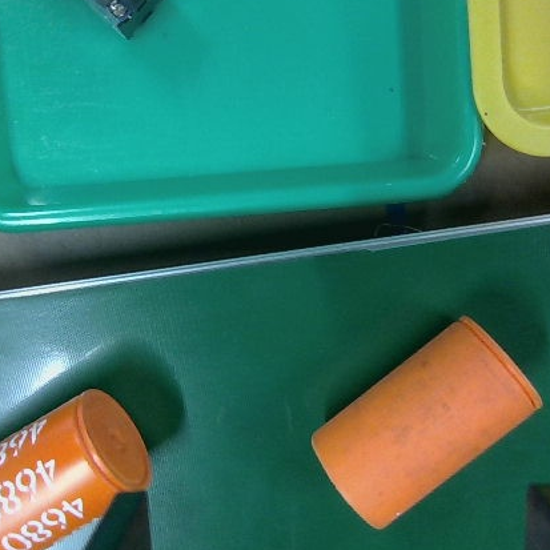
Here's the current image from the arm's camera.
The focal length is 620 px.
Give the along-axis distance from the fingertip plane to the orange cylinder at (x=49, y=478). Approx. 2.7 inches.
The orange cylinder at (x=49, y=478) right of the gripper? No
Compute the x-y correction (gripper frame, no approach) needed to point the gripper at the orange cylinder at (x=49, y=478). Left by 4.0 inches, then down by 1.0 inches.
